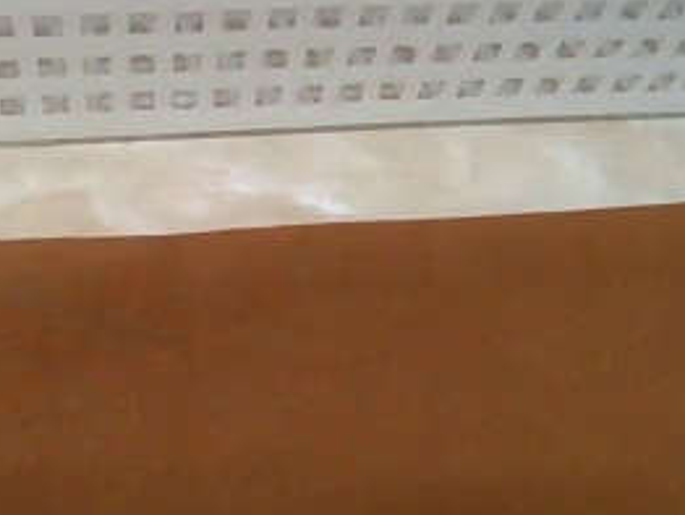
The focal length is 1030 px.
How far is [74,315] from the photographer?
0.22 m

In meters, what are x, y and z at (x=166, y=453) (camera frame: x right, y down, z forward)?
(-0.035, 0.039, 0.202)

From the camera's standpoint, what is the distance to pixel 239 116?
0.883ft

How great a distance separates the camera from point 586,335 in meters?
0.24

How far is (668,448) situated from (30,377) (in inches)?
5.27

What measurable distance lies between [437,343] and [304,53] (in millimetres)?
77

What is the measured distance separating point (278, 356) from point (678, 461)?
85 mm

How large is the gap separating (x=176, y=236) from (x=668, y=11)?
0.436 ft

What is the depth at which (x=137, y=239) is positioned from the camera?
9.60 inches

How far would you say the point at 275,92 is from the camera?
0.27m

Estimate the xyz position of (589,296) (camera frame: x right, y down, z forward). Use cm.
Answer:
(5.7, 0.9, 25.0)

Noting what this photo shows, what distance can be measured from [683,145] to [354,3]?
0.12 m

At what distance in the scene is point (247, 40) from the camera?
0.24 meters

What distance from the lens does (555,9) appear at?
256 millimetres

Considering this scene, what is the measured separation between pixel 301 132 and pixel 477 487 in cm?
11.6

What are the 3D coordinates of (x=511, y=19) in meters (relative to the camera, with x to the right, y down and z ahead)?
(0.039, -0.057, 0.254)

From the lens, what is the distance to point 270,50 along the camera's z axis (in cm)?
25.1

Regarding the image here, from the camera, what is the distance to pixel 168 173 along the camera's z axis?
265 millimetres
